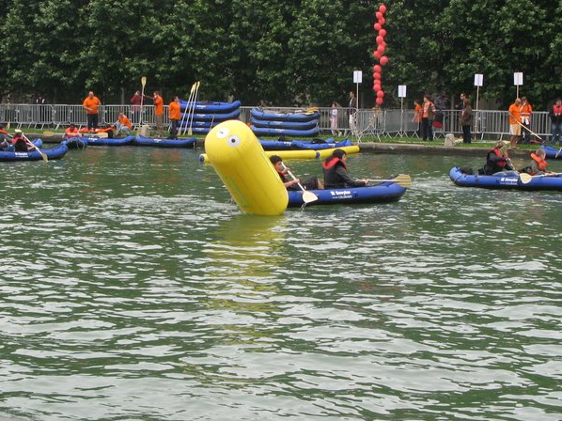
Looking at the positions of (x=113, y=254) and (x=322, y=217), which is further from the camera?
(x=322, y=217)

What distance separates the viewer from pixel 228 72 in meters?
57.0

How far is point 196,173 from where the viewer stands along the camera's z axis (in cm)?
3352

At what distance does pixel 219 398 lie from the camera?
9.79 meters

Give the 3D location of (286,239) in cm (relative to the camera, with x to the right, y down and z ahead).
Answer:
(9, 53, 2010)

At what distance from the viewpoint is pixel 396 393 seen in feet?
33.3

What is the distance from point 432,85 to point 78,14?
63.7 ft

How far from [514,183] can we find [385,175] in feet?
19.9

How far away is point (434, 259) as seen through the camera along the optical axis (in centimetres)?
1795

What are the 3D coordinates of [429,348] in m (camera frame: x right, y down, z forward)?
(1.62, 1.50, 11.89)

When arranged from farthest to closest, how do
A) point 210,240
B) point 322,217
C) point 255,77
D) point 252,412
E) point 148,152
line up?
1. point 255,77
2. point 148,152
3. point 322,217
4. point 210,240
5. point 252,412

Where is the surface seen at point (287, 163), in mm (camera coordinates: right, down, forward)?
(216, -1666, 38619)

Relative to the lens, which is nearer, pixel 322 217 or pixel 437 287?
pixel 437 287

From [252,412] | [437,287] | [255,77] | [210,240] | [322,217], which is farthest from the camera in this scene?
[255,77]

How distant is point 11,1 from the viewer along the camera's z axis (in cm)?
5974

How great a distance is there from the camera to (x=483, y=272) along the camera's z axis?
16.7 metres

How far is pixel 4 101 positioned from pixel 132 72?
12.7 metres

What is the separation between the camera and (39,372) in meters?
10.5

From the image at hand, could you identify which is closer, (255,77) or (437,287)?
(437,287)

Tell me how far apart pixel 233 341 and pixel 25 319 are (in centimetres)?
268

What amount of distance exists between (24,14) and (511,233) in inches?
1697

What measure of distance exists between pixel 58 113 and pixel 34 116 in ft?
4.92

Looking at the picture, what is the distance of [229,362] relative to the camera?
11.1 m
